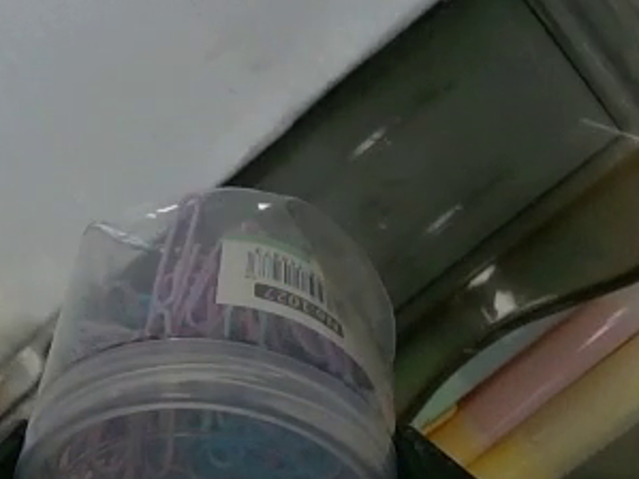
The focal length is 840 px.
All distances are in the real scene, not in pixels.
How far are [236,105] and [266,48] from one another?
18mm

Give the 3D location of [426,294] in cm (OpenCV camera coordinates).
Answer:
(3.3, 1.7, 26.3)

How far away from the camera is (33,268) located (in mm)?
254

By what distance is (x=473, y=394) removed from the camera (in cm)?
26.1

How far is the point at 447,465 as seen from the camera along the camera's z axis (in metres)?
0.120

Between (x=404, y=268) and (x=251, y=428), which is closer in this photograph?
(x=251, y=428)

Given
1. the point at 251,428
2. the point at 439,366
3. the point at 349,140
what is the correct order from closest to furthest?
the point at 251,428 → the point at 439,366 → the point at 349,140

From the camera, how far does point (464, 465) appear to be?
0.261 metres

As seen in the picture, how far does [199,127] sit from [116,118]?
24 millimetres

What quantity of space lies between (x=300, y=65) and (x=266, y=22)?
15 mm

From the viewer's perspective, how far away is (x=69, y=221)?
0.823ft

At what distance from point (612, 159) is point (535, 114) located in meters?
0.026

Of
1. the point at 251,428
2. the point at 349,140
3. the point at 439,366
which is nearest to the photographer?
the point at 251,428

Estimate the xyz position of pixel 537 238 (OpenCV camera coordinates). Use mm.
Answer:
(64, 0, 257)

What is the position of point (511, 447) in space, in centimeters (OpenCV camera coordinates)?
(6.1, 6.6, 26.6)

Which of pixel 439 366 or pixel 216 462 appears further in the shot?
pixel 439 366

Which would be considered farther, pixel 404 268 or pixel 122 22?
pixel 404 268

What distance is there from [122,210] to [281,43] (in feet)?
0.220

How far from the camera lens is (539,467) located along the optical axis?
26.9 centimetres

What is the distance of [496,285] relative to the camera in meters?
0.253

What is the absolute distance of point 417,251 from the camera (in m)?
0.261

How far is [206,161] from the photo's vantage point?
0.250m

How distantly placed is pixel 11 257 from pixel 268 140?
86 mm
